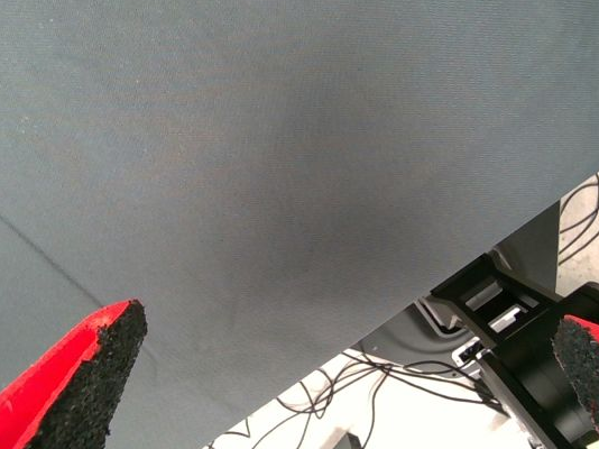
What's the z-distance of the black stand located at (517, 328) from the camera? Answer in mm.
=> It's 567 mm away.
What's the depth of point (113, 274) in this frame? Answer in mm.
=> It's about 216 mm away.
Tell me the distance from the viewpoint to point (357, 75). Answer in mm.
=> 201 mm, roughly.
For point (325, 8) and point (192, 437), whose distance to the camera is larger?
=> The farther one is point (192, 437).
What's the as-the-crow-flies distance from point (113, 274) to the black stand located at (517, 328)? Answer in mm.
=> ~529 mm
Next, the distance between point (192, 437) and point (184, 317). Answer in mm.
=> Best guess: 78 mm.
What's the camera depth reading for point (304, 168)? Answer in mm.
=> Around 212 mm.
